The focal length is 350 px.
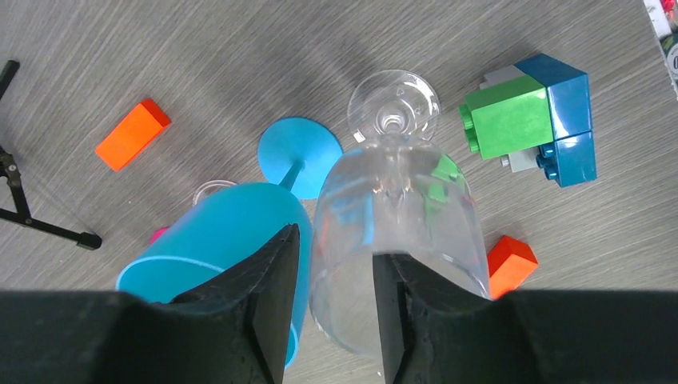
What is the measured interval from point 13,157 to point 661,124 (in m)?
0.556

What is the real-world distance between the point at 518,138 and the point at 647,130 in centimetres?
12.6

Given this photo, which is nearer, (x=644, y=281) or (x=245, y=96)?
(x=245, y=96)

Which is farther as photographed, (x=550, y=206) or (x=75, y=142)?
(x=75, y=142)

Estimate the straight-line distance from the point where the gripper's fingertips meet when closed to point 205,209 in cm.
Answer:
6.4

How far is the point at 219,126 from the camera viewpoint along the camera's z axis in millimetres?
289

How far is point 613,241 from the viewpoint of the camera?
0.939 ft

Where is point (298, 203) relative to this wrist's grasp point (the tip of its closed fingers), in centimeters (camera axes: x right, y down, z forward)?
(-2.0, -1.1, 4.3)

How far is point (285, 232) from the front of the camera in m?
0.133

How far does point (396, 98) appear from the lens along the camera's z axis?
0.838 ft

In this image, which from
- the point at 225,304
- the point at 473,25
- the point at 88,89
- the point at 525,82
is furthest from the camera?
the point at 88,89

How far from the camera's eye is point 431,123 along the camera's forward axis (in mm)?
260

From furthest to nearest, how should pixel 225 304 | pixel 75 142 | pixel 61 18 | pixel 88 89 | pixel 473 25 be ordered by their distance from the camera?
pixel 75 142 > pixel 88 89 > pixel 61 18 > pixel 473 25 > pixel 225 304

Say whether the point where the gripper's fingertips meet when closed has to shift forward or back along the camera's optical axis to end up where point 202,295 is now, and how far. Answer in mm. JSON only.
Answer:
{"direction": "back", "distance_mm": 76}

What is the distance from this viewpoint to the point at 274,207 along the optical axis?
0.566 ft

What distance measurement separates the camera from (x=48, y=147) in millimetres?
327

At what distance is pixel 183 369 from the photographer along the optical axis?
4.8 centimetres

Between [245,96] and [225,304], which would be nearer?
[225,304]

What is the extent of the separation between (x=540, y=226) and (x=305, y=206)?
20.2 centimetres

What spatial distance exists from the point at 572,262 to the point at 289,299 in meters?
0.289

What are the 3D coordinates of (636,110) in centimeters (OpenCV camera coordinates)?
(20.3, -5.7, 23.5)

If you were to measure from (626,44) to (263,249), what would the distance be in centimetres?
25.8

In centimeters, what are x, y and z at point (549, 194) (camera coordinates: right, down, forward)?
(16.7, 0.1, 27.4)

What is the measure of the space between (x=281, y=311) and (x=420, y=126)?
0.197 metres

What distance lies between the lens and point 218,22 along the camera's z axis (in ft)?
0.812

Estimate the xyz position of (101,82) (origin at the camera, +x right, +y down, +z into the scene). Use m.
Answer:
(-0.199, -0.092, 0.284)

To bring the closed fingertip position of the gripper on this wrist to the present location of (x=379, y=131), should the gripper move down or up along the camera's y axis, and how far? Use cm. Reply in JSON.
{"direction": "up", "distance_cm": 6.5}
